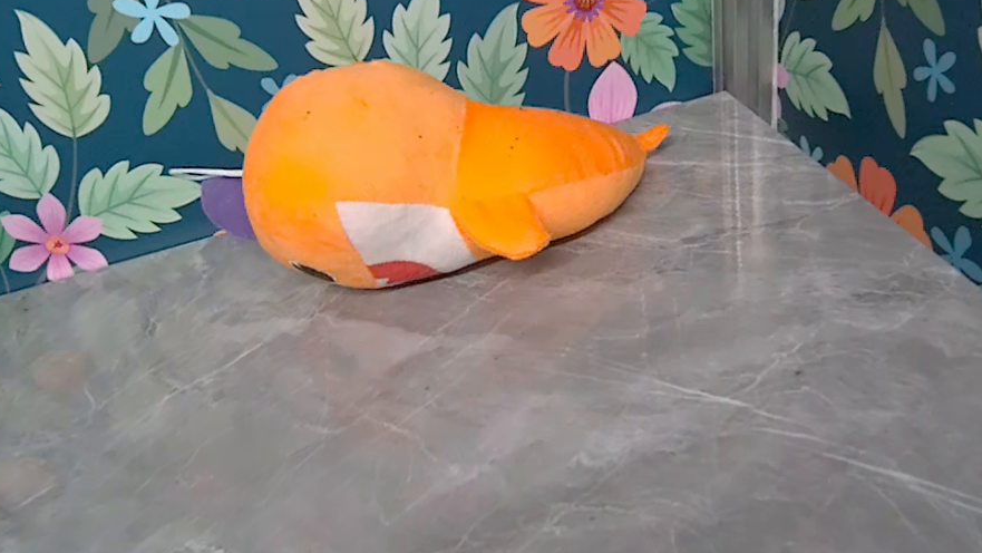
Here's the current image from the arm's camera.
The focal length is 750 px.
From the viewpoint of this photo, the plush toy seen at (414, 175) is 32.5 centimeters away.
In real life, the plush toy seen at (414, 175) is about 16.4 centimeters long.
